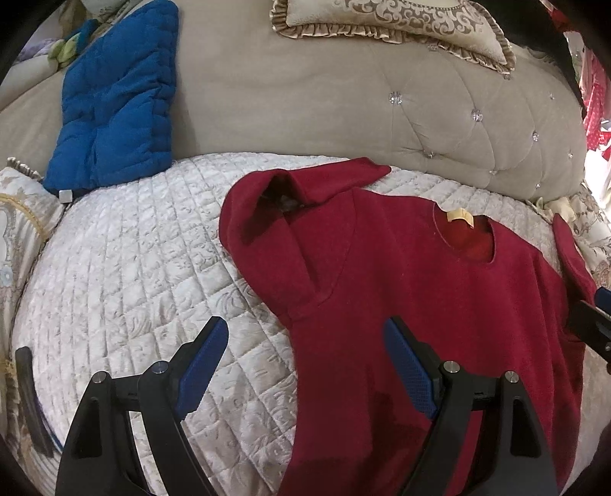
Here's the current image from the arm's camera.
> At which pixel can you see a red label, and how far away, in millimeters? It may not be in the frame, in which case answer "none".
none
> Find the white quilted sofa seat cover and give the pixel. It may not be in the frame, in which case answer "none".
(126, 267)
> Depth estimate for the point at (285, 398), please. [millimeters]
145
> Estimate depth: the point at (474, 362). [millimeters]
140
